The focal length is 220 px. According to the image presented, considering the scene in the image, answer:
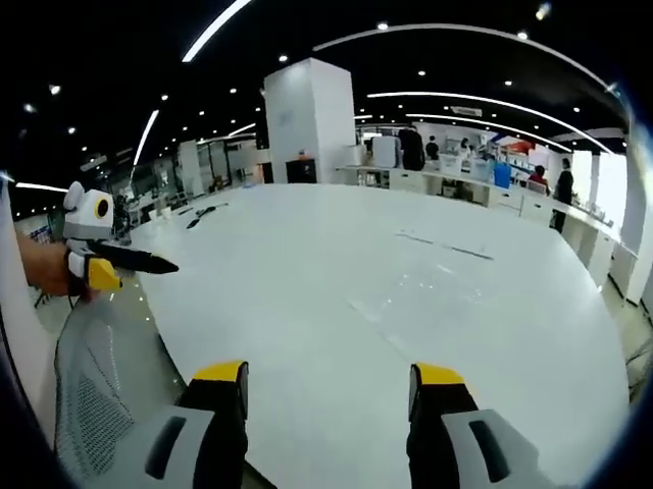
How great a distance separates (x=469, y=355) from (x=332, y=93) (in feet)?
11.305

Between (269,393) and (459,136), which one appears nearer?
(269,393)

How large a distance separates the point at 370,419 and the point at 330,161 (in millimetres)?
3086

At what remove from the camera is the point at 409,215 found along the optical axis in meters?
0.709

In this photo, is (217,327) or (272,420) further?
(217,327)

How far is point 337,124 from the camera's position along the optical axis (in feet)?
8.934

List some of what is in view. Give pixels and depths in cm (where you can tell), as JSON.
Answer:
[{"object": "table", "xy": [306, 265], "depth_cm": 45.5}, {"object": "strip", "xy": [444, 248], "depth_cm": 48.4}, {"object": "bag", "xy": [407, 306], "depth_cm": 32.1}, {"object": "mesh chair", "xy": [92, 406]}]

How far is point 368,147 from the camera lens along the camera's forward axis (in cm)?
266.3

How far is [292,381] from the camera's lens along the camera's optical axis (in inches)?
8.73

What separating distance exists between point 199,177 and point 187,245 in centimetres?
600.0

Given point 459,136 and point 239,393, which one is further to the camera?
point 459,136

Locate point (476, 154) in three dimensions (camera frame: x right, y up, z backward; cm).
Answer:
(416.9, 301.2, -437.6)

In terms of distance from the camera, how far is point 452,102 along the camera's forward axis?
3788mm

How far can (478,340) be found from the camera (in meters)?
0.236

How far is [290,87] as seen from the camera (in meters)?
2.417

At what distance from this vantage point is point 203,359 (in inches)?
9.61

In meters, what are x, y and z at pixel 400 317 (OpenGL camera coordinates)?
(0.109, -0.083, -0.301)

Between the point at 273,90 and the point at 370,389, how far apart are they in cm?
393.2
